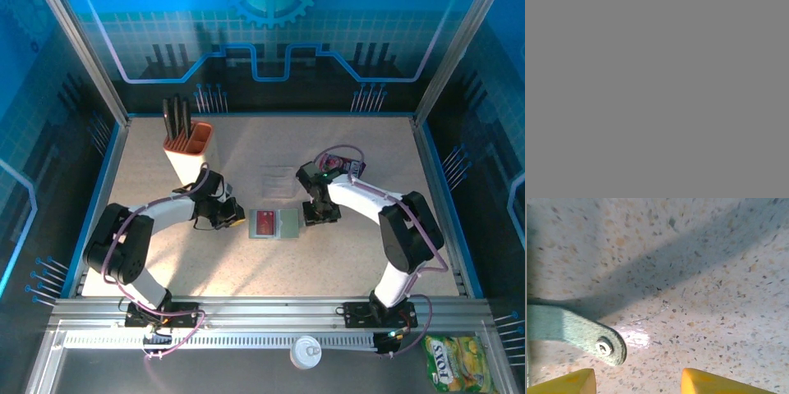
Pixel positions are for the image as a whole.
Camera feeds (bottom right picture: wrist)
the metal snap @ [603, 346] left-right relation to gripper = left
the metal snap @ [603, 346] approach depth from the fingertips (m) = 0.03
